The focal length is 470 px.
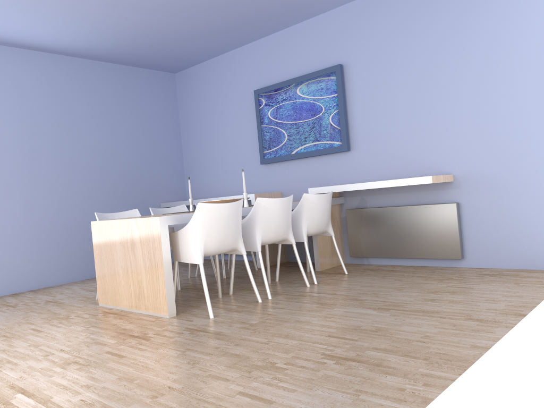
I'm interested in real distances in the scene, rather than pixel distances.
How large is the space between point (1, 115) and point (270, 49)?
3.07m

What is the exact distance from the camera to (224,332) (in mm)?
2834

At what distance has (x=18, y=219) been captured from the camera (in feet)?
16.9

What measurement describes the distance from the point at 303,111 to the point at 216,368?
3.57 m

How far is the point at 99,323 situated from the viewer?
3.34 m

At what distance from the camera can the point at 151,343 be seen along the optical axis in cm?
273

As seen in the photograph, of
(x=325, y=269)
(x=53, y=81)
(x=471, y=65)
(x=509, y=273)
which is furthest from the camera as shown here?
(x=53, y=81)

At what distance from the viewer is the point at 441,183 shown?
432cm

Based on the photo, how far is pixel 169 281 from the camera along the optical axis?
11.0ft

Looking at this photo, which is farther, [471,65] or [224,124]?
[224,124]

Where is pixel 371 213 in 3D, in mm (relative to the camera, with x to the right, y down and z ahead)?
(1002, 94, 4738)

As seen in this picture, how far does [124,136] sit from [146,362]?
4.31 m

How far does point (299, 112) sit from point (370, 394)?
3.89 m

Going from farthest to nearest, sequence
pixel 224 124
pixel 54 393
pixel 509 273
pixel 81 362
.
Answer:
pixel 224 124, pixel 509 273, pixel 81 362, pixel 54 393

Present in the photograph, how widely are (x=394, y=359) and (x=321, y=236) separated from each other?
269 centimetres

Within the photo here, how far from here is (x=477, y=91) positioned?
13.3 ft

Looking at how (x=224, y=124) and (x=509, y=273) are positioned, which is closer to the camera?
(x=509, y=273)

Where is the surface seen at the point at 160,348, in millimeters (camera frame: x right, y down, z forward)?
(-621, 805, 2628)

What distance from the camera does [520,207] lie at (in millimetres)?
3890

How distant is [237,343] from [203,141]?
4331 mm

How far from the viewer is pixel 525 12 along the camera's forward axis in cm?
376

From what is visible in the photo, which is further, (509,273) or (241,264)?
(241,264)

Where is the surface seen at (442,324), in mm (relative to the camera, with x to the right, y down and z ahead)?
(938, 664, 2588)
